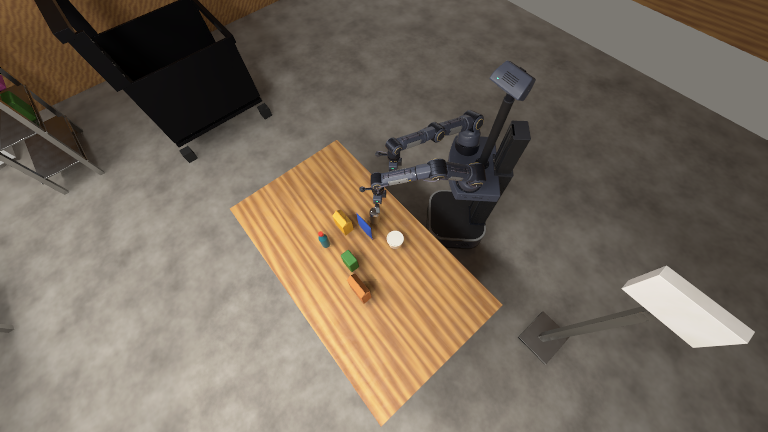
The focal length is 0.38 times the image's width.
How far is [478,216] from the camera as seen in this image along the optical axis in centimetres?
245.6

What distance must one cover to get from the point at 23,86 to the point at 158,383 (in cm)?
308.3

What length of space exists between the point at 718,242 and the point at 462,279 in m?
2.63

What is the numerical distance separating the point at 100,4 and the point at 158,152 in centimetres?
177.6

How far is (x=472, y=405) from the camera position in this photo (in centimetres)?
221.6

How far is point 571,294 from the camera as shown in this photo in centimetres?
254.5

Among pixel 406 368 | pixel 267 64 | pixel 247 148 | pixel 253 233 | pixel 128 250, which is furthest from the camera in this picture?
pixel 267 64

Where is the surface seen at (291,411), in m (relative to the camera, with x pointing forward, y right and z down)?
(2.231, -0.669, 1.414)

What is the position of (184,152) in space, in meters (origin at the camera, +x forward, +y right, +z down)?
(3.180, -2.056, -0.655)

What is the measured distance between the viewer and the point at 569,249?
2.72m

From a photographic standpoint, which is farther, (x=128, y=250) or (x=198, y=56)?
(x=128, y=250)

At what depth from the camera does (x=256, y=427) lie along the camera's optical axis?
7.198 feet

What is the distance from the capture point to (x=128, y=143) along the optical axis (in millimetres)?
3413

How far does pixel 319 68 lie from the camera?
3.88 metres

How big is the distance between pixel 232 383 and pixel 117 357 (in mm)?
974

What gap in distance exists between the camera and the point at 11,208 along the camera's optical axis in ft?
10.10

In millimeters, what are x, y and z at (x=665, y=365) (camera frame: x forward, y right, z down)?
(2294, 2093, 1112)

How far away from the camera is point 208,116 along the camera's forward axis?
3044 millimetres

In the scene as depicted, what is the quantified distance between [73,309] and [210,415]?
5.123 ft

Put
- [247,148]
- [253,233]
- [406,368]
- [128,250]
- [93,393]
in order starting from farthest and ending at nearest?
1. [247,148]
2. [128,250]
3. [93,393]
4. [253,233]
5. [406,368]

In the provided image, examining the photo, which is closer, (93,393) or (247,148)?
(93,393)

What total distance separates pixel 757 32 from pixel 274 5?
612.8 centimetres

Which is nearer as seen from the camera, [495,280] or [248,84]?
[495,280]
